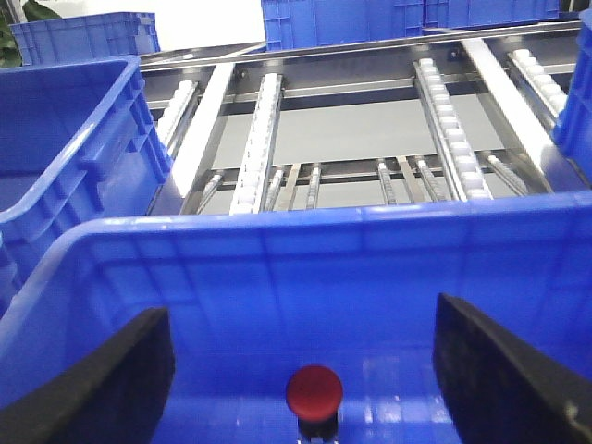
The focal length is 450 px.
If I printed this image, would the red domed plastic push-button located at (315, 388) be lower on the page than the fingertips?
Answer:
Yes.
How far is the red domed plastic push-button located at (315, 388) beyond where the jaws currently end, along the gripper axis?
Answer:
That'd be 5.9in.
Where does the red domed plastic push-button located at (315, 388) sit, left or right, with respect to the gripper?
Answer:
The red domed plastic push-button located at (315, 388)? right.
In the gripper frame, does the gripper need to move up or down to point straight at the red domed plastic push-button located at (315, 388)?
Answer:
The gripper should go down.
